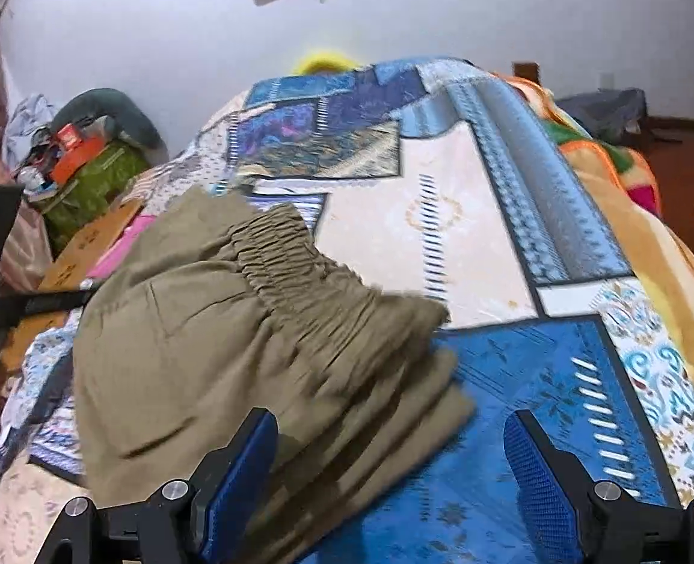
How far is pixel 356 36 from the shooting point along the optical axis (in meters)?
1.28

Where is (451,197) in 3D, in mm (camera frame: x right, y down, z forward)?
(99, -83, 341)

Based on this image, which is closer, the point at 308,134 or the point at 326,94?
the point at 308,134

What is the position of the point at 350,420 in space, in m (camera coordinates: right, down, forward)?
(0.001, 0.052, 0.133)

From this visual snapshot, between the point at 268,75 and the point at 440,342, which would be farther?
the point at 268,75

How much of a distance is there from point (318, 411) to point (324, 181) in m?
0.32

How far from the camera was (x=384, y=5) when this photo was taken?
1174 mm

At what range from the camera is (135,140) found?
1.51 m

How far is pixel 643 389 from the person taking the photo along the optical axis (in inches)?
5.68

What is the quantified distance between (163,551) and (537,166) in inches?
15.33

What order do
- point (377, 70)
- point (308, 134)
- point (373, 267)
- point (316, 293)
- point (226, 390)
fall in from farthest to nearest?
point (377, 70) > point (308, 134) > point (373, 267) > point (316, 293) > point (226, 390)

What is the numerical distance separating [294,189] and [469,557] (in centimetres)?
36.8

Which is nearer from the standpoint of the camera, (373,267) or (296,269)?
(296,269)

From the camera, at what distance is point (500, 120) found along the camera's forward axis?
396 millimetres

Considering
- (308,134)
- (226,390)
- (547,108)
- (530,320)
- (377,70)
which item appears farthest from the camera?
(377,70)

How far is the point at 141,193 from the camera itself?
39.53 inches

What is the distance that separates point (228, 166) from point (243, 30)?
1.03 m

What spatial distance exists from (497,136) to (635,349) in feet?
0.98

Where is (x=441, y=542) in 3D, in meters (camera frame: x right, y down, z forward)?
(0.038, 0.111, 0.127)

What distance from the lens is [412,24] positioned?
1.22m

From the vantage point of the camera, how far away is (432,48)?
128.5 cm

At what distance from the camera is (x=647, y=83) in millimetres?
1154

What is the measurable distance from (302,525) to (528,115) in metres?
0.46
